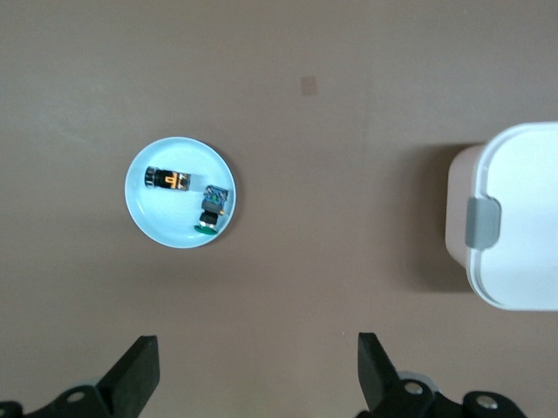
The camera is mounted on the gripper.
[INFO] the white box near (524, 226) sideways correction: 12.0 inches right
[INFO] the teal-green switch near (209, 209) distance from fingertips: 15.7 inches
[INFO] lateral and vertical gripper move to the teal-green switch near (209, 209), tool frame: 4.2 inches left, then 1.3 inches up
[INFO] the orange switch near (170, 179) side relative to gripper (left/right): left
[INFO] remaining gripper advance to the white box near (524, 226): 9.6 inches
